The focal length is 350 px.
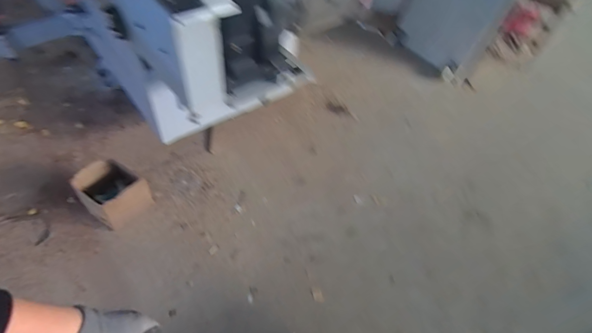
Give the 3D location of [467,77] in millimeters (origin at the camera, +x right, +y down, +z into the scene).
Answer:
(1120, -579, 2261)

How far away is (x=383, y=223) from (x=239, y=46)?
98.3 centimetres

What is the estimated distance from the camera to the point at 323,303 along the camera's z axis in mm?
1290

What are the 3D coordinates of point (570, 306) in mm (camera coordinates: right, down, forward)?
(967, 495, 1222)

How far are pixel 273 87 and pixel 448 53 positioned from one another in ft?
5.496

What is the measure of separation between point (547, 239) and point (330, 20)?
122.2 centimetres

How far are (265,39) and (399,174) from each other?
889 millimetres

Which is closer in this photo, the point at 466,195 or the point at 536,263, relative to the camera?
the point at 536,263

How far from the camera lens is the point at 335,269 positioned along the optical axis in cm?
136.8

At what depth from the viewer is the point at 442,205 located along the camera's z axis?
1.549 m

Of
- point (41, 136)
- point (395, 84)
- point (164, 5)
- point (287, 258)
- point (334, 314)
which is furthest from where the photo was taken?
point (395, 84)

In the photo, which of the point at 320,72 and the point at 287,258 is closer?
the point at 287,258

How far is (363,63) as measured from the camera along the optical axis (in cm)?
223.2

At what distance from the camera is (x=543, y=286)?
4.216ft

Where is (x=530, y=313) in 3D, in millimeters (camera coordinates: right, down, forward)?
(851, 535, 1260)

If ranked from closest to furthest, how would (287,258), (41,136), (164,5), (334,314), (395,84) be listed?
(164,5), (334,314), (287,258), (41,136), (395,84)

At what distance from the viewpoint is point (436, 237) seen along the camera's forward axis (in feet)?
4.952

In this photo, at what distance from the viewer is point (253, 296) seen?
1.289 meters

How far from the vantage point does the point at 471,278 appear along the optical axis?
1397mm

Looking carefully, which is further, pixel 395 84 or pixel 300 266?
pixel 395 84

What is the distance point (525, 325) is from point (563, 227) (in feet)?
1.496

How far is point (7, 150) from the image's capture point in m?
1.622

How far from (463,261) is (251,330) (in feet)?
2.941
